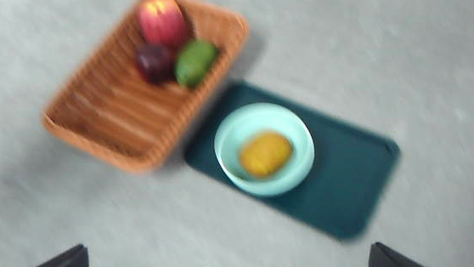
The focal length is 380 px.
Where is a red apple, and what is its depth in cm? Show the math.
Position in the image: (162, 20)
Edges: (142, 32), (183, 15)
Apparent size = sqrt((183 - 142)^2 + (32 - 15)^2) = 44 px
Real size: about 6.6 cm
Distance = focal length * real size / apparent size = 380 * 6.6 / 44 = 57.0 cm
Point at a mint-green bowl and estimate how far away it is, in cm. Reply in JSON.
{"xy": [251, 120], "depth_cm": 51.0}
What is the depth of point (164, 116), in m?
0.572
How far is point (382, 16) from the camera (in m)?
0.624
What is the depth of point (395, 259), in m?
0.107
